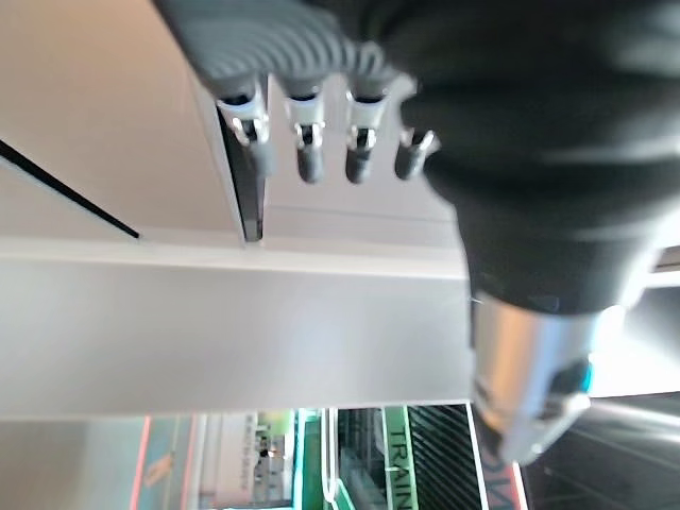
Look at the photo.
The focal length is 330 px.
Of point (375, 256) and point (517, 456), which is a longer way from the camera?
point (375, 256)
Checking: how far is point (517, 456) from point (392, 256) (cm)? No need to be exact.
69cm
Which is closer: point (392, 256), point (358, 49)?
point (358, 49)
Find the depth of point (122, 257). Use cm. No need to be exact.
70cm
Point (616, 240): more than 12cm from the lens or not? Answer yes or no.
no
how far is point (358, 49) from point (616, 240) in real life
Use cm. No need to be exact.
6cm
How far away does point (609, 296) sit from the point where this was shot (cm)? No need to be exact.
7cm
